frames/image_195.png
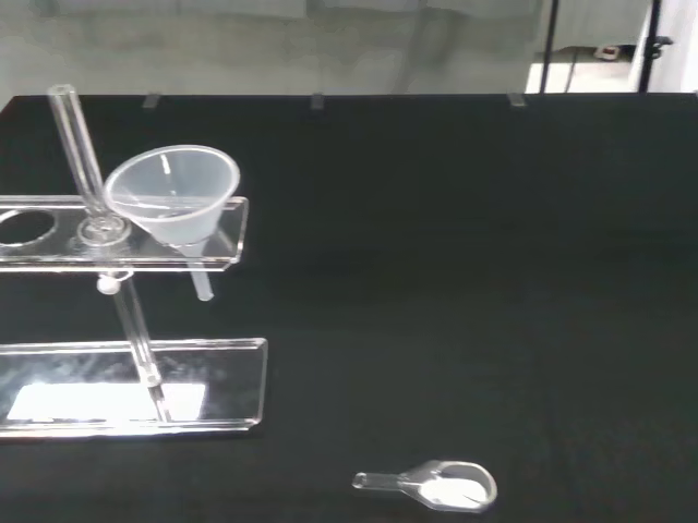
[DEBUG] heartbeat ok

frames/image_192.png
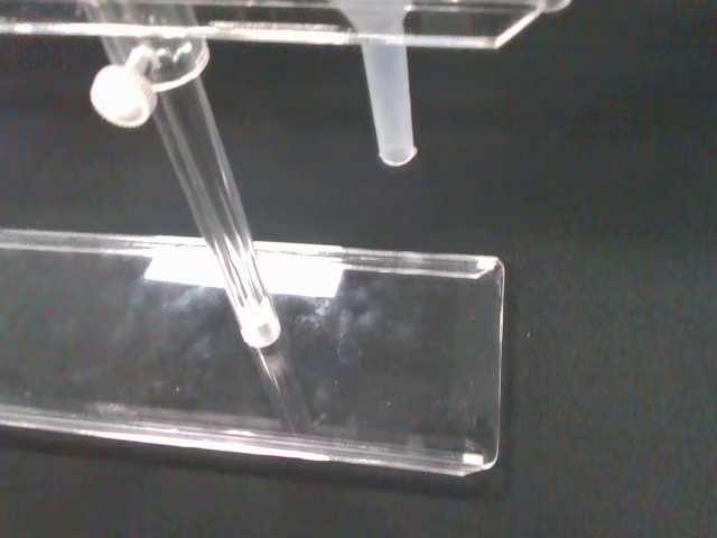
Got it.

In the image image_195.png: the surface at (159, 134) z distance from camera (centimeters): 93.3
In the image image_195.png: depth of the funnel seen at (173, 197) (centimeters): 49.7
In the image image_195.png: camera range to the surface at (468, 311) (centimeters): 67.1
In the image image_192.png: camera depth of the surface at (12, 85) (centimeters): 42.4
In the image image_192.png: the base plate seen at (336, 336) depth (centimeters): 28.7
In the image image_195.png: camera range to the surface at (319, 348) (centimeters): 63.1
